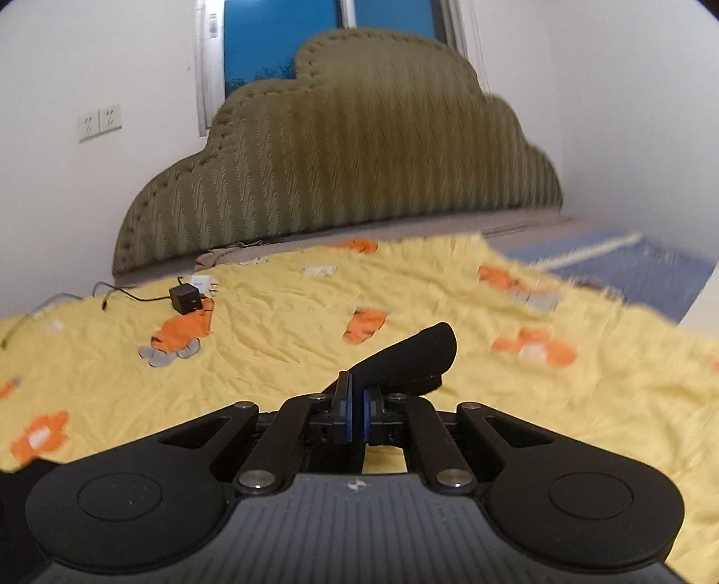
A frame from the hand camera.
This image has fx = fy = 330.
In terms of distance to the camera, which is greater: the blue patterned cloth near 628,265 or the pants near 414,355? The blue patterned cloth.
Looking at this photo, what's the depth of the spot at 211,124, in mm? About 911 millimetres.
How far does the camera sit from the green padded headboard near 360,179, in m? About 1.156 metres.
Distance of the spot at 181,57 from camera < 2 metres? Yes.
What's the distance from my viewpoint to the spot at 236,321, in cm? About 45.7 centimetres.
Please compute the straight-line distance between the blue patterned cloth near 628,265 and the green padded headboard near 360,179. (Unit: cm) About 92.7 centimetres.
